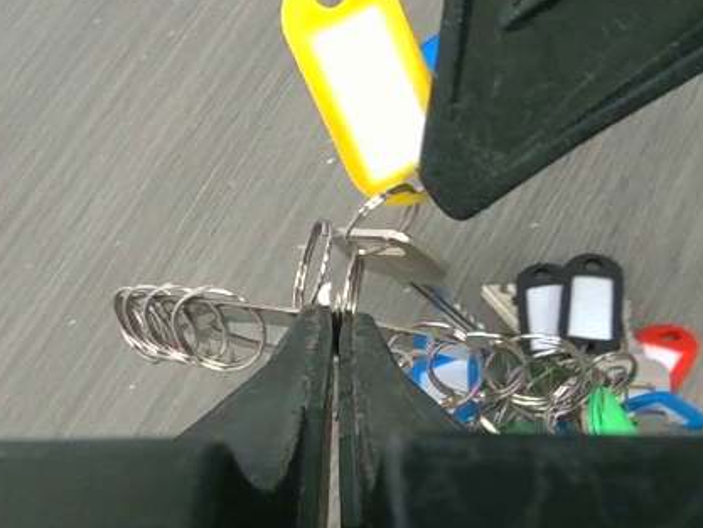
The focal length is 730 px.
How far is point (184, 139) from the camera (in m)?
0.385
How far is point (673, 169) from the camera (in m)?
0.287
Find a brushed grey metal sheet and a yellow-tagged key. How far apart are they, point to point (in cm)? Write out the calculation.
Brushed grey metal sheet: pixel (34, 140), depth ~ 42.5 cm
Yellow-tagged key: pixel (348, 37), depth ~ 13.4 cm
Gap in the image plane ~ 18.3 cm
Depth gap = 42.5 - 13.4 = 29.1 cm
Distance = sqrt(gap in the image plane**2 + depth gap**2) = sqrt(18.3**2 + 29.1**2) = 34.4 cm
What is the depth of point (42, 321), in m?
0.361
